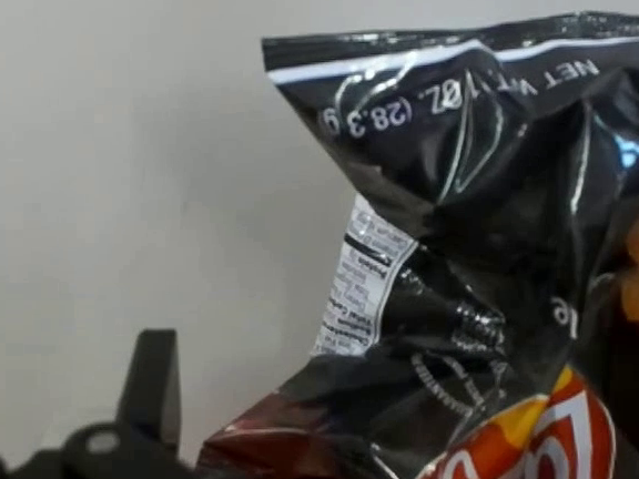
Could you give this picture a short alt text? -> A shiny, crumpled black snack bag with a red and yellow logo lies upside down on a plain pale grey surface.
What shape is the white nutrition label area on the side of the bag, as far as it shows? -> It shows as a narrow, slanted strip with a curved right edge.
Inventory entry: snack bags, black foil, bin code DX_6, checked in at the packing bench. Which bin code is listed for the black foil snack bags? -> Bin code DX_6
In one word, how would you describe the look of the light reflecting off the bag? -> Glossy
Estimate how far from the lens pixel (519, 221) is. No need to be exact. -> 0.16 meters
